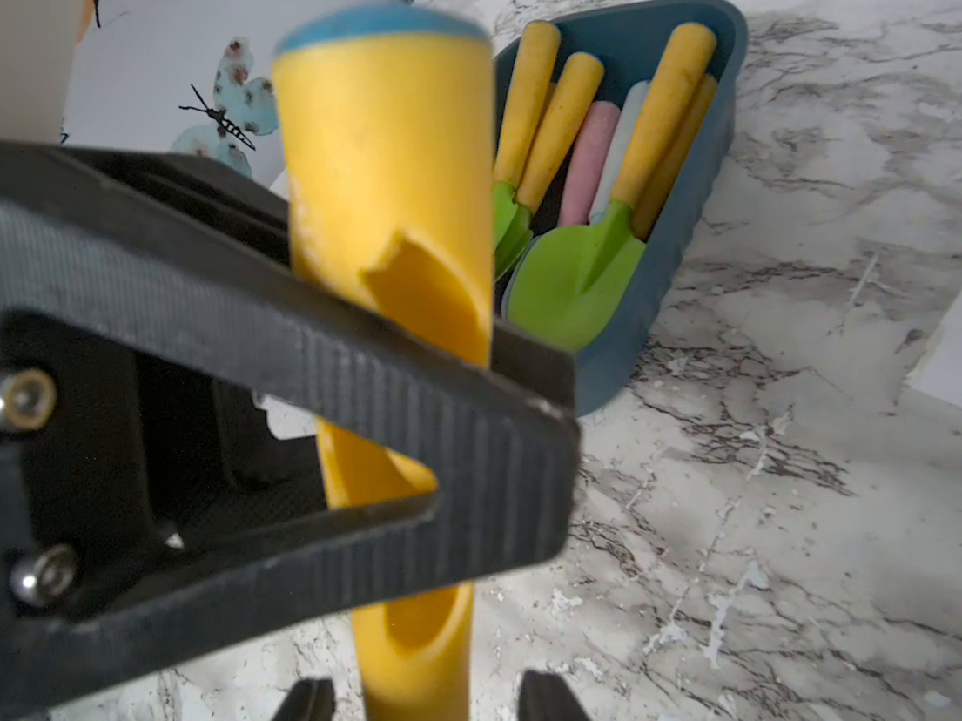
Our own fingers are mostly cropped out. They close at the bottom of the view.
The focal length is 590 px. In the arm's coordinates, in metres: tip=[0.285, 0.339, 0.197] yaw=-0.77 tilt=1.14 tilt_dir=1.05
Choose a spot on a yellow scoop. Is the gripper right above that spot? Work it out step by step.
Yellow scoop: pixel (363, 203)
Spot straight below the gripper: (413, 716)
Offset right in the image ≈ 0.027 m (measured parallel to the ground, though from here the point appears left of the landing spot)
Offset up in the image ≈ 0.034 m
Image right, in the arm's axes = (cos(yaw), sin(yaw)) = (cos(-0.77), sin(-0.77)) = (0.718, -0.696)
Image up, in the arm's axes = (-sin(yaw), cos(yaw)) = (0.696, 0.718)
Move = offset right × image right + offset up × image up = 0.027 × (0.718, -0.696) + 0.034 × (0.696, 0.718) = (0.043, 0.006) m
New position = tip + move = (0.285, 0.339) + (0.043, 0.006) = (0.328, 0.345) m
Distance to move = √(0.043² + 0.006²) = 0.043 m
Lined up (within 0.02 m)? 0.043 ≥ 0.02, so no
